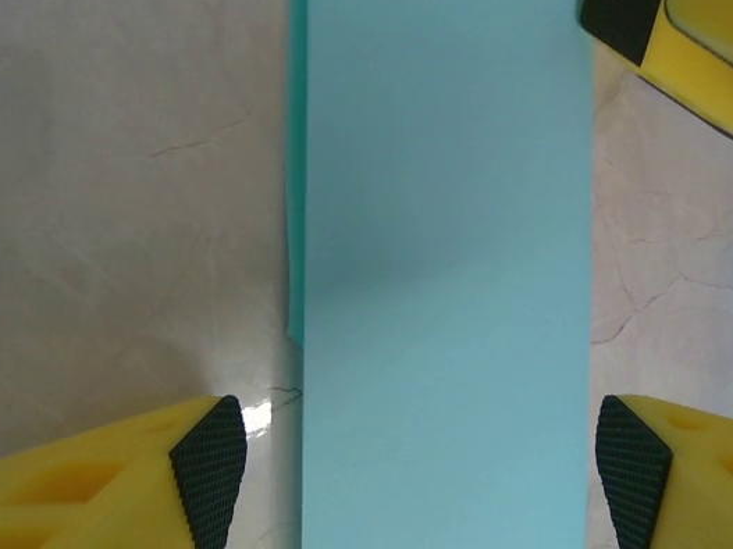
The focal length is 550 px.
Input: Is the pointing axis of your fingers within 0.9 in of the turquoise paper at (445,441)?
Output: Nope.
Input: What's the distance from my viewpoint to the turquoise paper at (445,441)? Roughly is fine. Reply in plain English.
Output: The turquoise paper at (445,441) sits 5 in from the camera.
